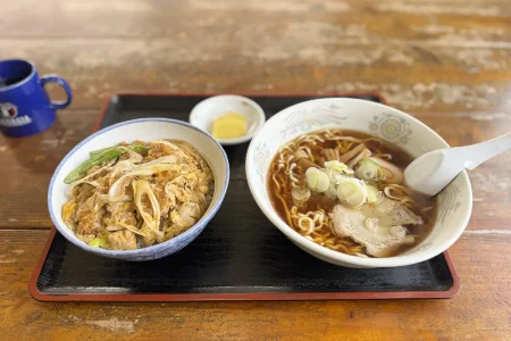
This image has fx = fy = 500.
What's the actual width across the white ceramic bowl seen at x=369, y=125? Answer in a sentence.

Side to side, the width of the white ceramic bowl seen at x=369, y=125 is about 23.1 cm.

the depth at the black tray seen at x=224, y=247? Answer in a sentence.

The range from the camera to the black tray seen at x=224, y=247 is 46.8 cm.

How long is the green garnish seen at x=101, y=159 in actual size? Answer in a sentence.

Tip to tip, the green garnish seen at x=101, y=159 measures about 8.7 cm.

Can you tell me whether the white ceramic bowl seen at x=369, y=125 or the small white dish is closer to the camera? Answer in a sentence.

Of the white ceramic bowl seen at x=369, y=125 and the small white dish, the lower depth value goes to the white ceramic bowl.

